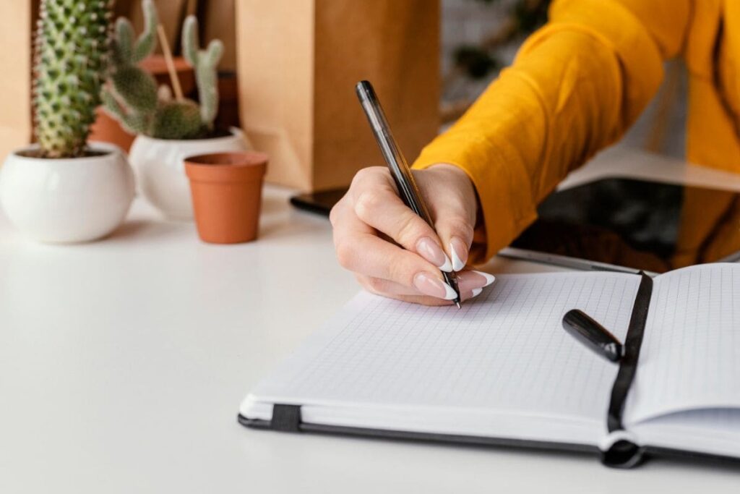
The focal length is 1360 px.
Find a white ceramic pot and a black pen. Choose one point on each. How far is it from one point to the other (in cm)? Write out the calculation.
White ceramic pot: pixel (172, 168), depth: about 101.4 cm
Black pen: pixel (397, 165), depth: about 77.1 cm
Gap in the image plane: about 16.4 cm
Depth gap = 101.4 - 77.1 = 24.3 cm
Distance = sqrt(gap in the image plane^2 + depth gap^2) = sqrt(16.4^2 + 24.3^2) = 29.3 cm
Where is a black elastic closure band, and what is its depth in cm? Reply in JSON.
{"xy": [624, 382], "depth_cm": 63.2}
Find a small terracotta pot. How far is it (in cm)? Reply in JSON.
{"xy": [226, 194], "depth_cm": 94.7}
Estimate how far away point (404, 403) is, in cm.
62.4
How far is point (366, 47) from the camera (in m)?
1.140
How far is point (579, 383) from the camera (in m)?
0.634
